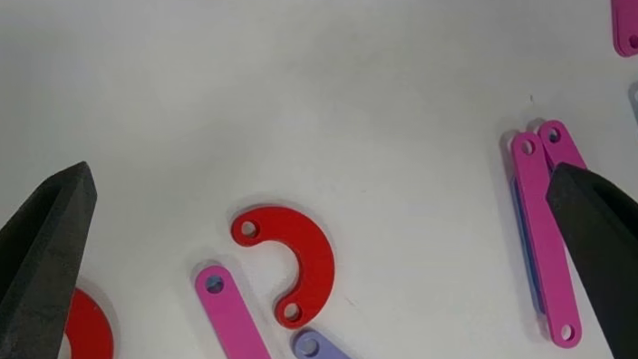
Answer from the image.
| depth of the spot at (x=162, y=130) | 12.3in |
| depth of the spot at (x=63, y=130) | 11.8in |
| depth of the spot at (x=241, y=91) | 12.8in |
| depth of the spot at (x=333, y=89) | 13.4in |
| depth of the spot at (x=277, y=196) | 12.8in |
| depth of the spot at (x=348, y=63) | 13.6in |
